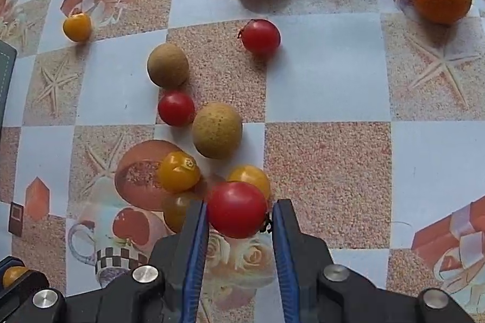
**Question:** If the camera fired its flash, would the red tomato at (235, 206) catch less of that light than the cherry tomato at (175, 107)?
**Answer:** no

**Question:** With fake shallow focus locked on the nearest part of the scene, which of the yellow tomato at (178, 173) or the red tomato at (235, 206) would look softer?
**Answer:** the yellow tomato

